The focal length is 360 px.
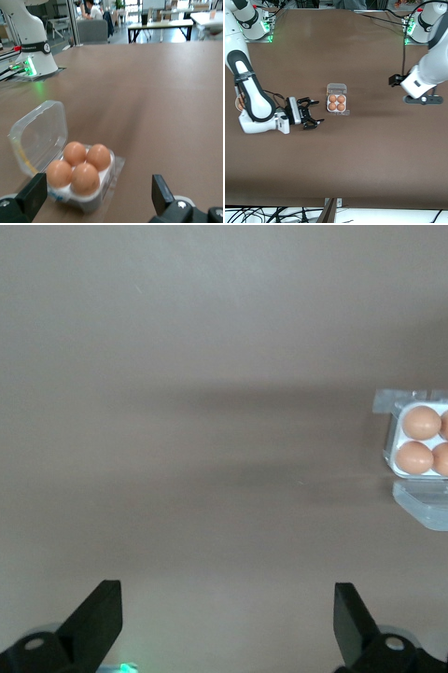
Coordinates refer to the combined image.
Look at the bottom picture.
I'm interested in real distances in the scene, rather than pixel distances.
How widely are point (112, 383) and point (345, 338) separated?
11.20 inches

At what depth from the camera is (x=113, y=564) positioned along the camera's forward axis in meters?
0.54

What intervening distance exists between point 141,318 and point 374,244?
0.900 ft

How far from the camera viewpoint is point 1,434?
1.544 ft

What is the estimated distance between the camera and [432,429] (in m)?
0.41

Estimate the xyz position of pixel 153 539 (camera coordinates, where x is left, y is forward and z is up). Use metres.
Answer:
(0.099, 0.522, -0.128)

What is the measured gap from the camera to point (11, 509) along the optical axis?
50.8 centimetres

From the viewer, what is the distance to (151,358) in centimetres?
43.6

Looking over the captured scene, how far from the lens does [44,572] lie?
0.54m

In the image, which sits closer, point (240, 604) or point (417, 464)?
point (417, 464)

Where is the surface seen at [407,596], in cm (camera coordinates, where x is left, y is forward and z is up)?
(-29.7, 55.8, -24.0)

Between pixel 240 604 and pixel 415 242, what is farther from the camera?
pixel 240 604

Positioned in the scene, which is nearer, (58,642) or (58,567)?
(58,642)

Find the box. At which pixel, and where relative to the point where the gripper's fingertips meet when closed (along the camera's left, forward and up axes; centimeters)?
(391,450), offset (-21.1, 28.2, 6.2)

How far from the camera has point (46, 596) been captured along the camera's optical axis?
55.8cm

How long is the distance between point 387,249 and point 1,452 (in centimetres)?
52.5

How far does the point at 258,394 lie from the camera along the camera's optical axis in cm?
44.9

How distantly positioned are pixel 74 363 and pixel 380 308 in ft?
1.20
